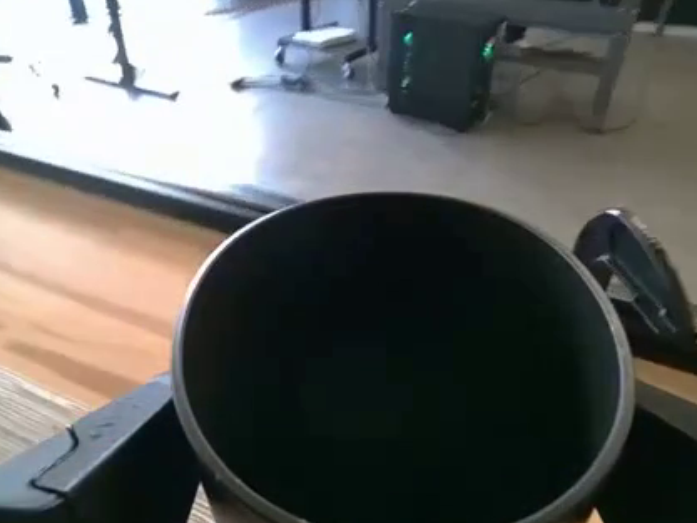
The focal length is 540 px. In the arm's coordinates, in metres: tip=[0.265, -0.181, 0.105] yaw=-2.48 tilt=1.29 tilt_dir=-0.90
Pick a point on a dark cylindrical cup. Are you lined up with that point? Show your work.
Dark cylindrical cup: at (400, 375)
Going straight down, the gripper lands at: (389, 518)
Gap right in the image ≈ 0.004 m
Gap up in the image ≈ 0.016 m
Image right, in the arm's axes = (cos(yaw), sin(yaw)) = (cos(-2.48), sin(-2.48)) = (-0.789, -0.614)
Image up, in the arm's axes = (-sin(yaw), cos(yaw)) = (0.614, -0.789)
Move = gap right × image right + gap up × image up = 0.004 × (-0.789, -0.614) + 0.016 × (0.614, -0.789) = (0.007, -0.015) m
New position = tip + move = (0.265, -0.181) + (0.007, -0.015) = (0.272, -0.196) m
Distance to move = √(0.007² + (-0.015)²) = 0.017 m
Lined up (within 0.02 m)? 0.017 < 0.02, so yes
